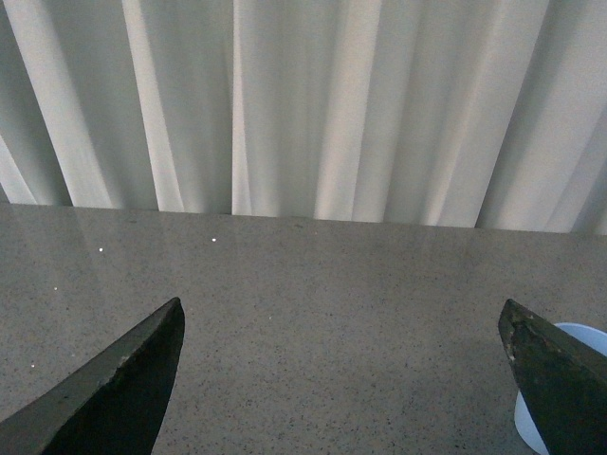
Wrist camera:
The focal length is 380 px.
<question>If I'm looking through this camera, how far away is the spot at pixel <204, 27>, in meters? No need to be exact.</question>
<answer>0.53 m.</answer>
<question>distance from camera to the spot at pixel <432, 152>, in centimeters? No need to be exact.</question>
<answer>61 cm.</answer>
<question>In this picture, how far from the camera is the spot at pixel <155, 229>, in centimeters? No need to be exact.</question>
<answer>63 cm.</answer>
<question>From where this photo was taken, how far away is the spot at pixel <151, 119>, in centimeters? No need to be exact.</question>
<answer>57 cm.</answer>
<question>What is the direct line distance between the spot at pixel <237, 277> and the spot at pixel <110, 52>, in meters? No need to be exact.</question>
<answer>0.38 m.</answer>
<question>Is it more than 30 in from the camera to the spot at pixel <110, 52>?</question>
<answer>No.</answer>
